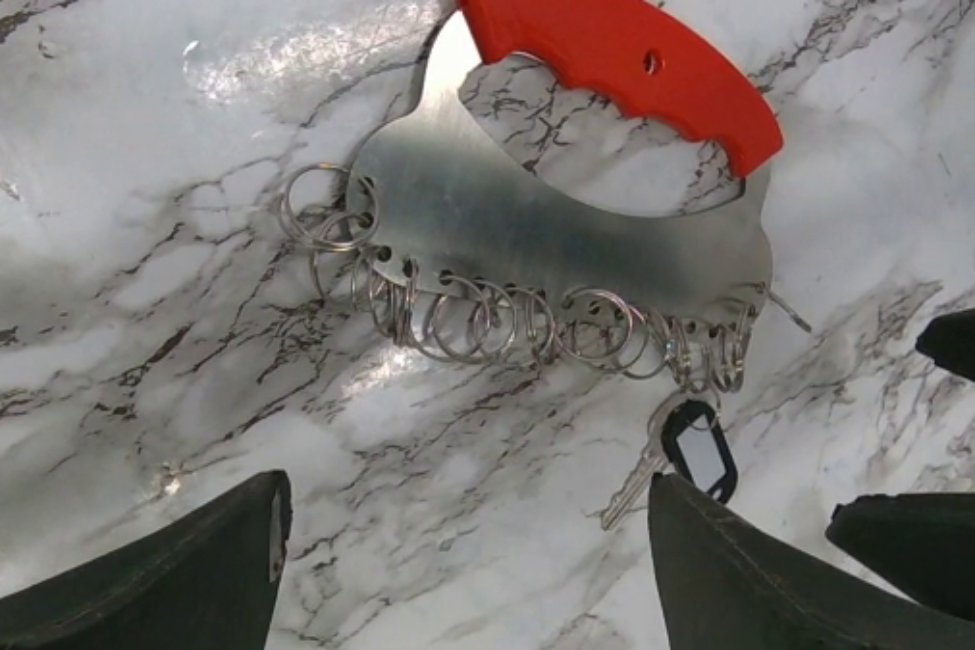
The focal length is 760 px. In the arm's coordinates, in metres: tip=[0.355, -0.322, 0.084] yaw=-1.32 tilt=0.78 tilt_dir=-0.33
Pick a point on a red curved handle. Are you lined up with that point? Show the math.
Red curved handle: pixel (606, 43)
Spot straight below the gripper: (361, 412)
Offset right in the picture ≈ 0.070 m
Offset up in the picture ≈ 0.097 m
Picture right, in the arm's axes = (cos(yaw), sin(yaw)) = (cos(-1.32), sin(-1.32)) = (0.248, -0.969)
Picture up, in the arm's axes = (-sin(yaw), cos(yaw)) = (0.969, 0.248)
Move = offset right × picture right + offset up × picture up = 0.070 × (0.248, -0.969) + 0.097 × (0.969, 0.248) = (0.111, -0.044) m
Target = tip + move = (0.355, -0.322) + (0.111, -0.044) = (0.466, -0.366) m
Distance to move = √(0.111² + (-0.044)²) = 0.119 m
Lined up (within 0.02 m)? 0.119 ≥ 0.02, so no
